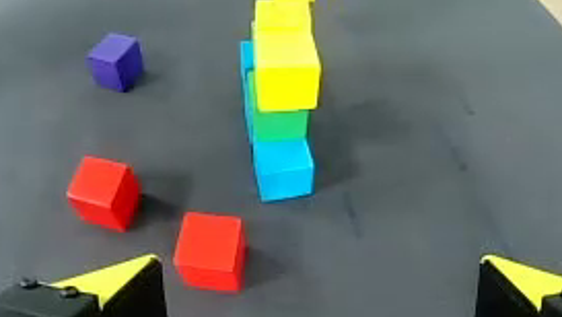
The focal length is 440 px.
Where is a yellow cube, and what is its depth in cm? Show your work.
Location: (289, 68)
Opposite edges: (286, 34), (289, 110)
Size in pixels = sqrt((289 - 286)^2 + (110 - 34)^2) = 76 px
True size ≈ 3.8 cm
Depth = focal length * true size / size in pixels = 440 * 3.8 / 76 = 22.0 cm
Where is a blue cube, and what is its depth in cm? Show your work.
Location: (285, 165)
Opposite edges: (255, 172), (314, 165)
Size in pixels = sqrt((314 - 255)^2 + (172 - 165)^2) = 59 px
True size ≈ 3.3 cm
Depth = focal length * true size / size in pixels = 440 * 3.3 / 59 = 24.6 cm
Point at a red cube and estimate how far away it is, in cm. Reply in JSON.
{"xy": [211, 243], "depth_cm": 19.8}
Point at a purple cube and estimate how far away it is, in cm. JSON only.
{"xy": [114, 62], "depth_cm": 28.2}
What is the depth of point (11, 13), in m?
0.36
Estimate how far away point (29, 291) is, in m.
0.07
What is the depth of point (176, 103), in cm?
29.9
